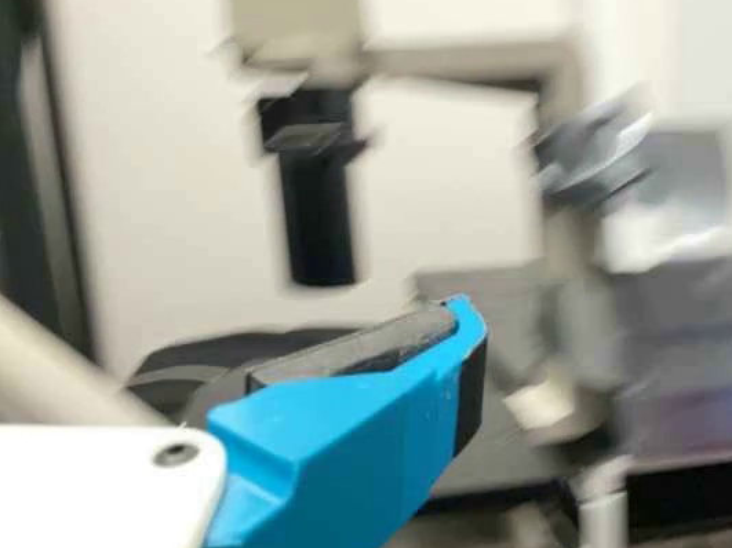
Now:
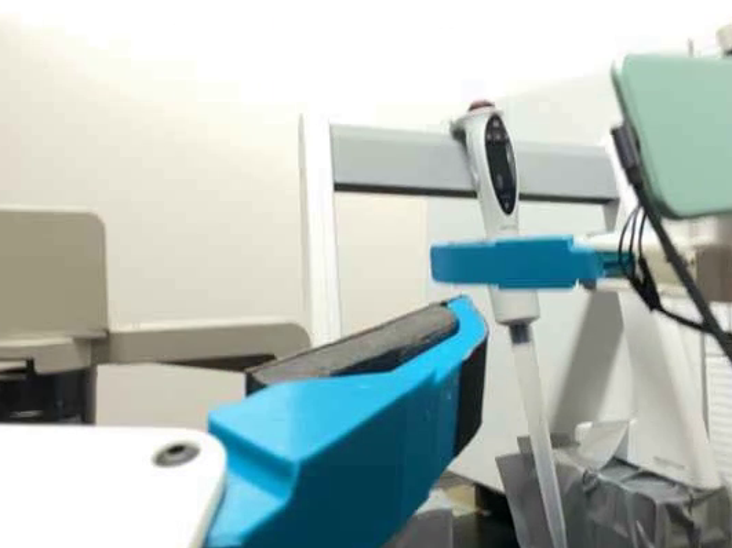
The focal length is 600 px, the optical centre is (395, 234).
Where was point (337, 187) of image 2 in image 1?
out of view
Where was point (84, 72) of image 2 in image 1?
out of view
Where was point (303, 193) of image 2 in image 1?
out of view
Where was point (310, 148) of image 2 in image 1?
out of view
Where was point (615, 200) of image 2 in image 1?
out of view
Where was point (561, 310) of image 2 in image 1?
out of view
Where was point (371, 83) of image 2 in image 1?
out of view
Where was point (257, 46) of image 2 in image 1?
out of view
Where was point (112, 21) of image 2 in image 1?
out of view
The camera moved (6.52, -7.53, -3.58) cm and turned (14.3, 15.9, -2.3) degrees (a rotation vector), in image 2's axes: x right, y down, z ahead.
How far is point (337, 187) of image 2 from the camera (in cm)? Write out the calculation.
In image 1: out of view, so can't triangulate
Depth ≈ 44.0 cm
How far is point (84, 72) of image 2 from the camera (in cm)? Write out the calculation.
In image 1: out of view, so can't triangulate
Depth ≈ 105.9 cm
